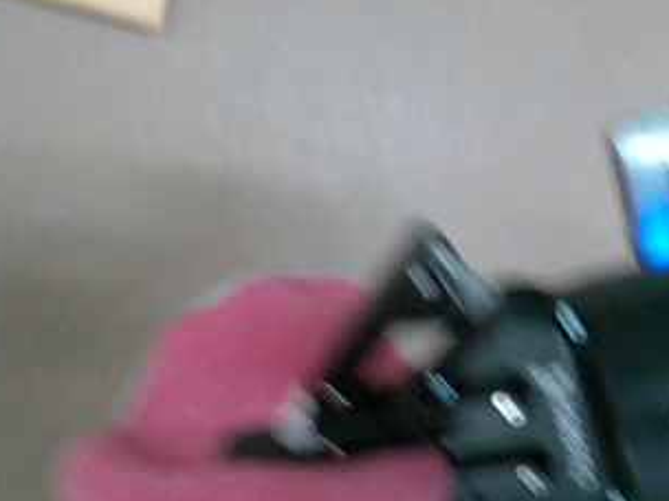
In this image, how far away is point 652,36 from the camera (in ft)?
2.159

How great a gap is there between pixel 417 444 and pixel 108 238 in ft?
1.015

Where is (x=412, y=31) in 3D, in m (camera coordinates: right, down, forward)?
(0.053, -0.146, 0.570)

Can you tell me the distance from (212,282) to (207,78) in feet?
0.404

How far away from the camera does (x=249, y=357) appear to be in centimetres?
28.1

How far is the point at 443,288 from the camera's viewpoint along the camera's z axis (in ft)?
0.778

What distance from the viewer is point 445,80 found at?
1.918 ft

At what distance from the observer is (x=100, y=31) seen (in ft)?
1.607

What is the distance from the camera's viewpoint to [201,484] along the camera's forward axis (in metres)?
0.246

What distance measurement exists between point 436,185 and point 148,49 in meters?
0.210

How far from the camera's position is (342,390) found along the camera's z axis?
0.814 feet

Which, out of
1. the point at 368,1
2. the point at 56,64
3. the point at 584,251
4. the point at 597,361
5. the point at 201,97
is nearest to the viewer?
the point at 597,361

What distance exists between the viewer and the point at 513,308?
0.229 metres

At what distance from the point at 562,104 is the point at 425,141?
12.2 cm

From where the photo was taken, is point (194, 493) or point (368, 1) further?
point (368, 1)

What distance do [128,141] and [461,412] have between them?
0.326 metres

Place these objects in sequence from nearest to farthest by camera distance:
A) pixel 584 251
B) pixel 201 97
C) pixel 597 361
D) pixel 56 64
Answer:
pixel 597 361, pixel 56 64, pixel 201 97, pixel 584 251

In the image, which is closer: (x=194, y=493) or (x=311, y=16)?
(x=194, y=493)

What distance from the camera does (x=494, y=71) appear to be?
0.600 metres

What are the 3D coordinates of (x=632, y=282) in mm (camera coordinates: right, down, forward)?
(85, 9, 237)

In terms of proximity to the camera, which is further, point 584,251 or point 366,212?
point 584,251

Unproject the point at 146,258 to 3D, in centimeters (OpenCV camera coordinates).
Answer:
(-11.0, 0.5, 51.2)

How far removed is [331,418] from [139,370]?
0.293m
